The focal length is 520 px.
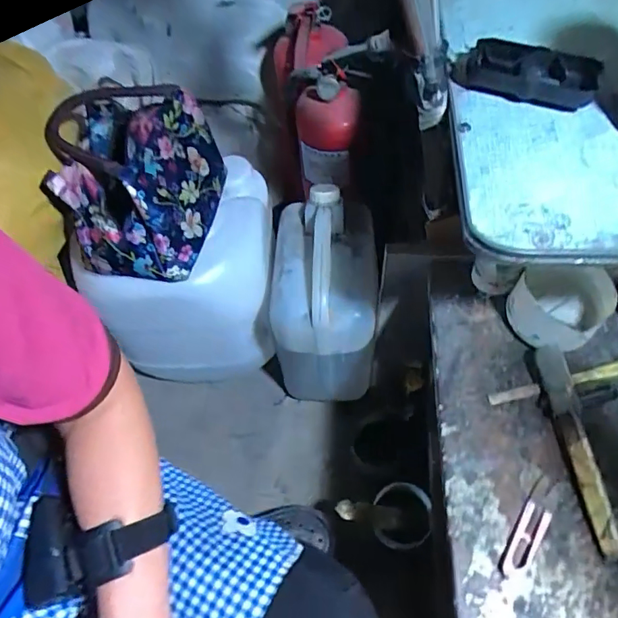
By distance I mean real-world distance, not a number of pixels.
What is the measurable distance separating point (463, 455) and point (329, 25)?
0.672m

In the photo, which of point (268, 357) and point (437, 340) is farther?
point (268, 357)

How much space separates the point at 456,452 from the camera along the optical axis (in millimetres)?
492

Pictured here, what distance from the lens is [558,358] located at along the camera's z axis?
522 mm

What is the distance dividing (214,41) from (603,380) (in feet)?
2.883

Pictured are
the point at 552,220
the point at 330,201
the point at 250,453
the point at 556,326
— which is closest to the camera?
the point at 552,220

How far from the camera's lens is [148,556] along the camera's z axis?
1.150ft

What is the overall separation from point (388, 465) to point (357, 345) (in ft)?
0.738

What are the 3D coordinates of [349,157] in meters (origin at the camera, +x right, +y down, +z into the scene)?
(0.061, -0.230, 0.793)

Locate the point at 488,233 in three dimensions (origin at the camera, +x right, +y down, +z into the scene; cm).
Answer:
(13.3, -5.6, 38.6)

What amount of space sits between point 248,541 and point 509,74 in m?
0.464

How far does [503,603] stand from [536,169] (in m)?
0.357

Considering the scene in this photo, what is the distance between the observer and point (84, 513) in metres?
0.362

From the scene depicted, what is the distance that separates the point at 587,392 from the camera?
511 millimetres

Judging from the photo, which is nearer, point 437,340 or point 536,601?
point 536,601

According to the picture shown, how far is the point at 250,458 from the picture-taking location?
878 mm

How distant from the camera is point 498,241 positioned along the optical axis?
382mm

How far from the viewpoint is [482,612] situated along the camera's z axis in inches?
16.77

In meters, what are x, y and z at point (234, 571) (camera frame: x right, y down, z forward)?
(-0.060, 0.210, 0.417)

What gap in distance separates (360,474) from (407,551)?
12.8 centimetres

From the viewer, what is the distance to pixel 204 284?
29.57 inches

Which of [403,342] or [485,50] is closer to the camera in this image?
[485,50]

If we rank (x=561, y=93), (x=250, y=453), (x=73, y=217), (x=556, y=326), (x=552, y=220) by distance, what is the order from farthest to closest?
1. (x=250, y=453)
2. (x=73, y=217)
3. (x=556, y=326)
4. (x=561, y=93)
5. (x=552, y=220)
